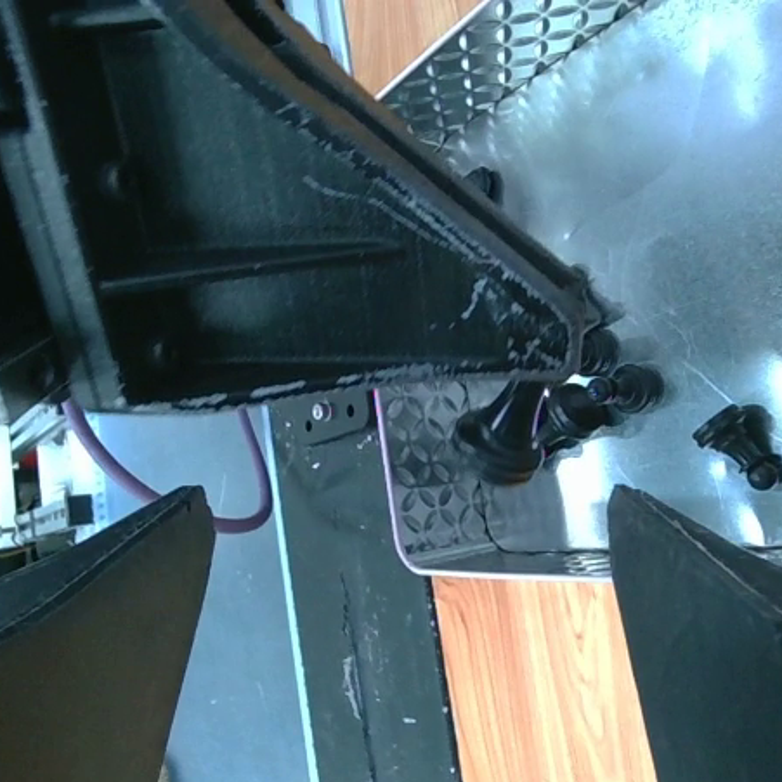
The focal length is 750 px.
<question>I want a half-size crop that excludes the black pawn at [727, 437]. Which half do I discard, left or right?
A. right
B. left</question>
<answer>A.</answer>
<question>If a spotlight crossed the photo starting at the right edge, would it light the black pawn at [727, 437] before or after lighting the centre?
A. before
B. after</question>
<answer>A.</answer>
